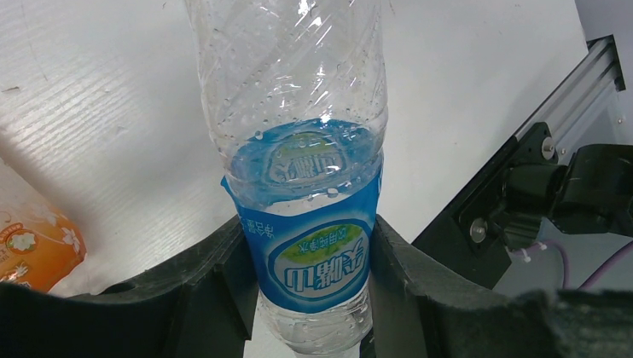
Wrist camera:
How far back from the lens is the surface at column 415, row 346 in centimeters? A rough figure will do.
Around 6 cm.
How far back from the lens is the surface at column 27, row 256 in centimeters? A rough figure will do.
Around 19 cm.
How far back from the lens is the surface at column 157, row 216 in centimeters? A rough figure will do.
Around 27 cm.
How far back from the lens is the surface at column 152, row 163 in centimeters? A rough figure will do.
Around 27 cm.
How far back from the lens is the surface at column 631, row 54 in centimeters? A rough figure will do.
Around 54 cm.
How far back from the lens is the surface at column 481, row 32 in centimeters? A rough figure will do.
Around 42 cm.
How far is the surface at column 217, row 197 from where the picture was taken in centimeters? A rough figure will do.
Maybe 29 cm.
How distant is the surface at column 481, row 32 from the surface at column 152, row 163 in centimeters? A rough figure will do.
It's about 38 cm.
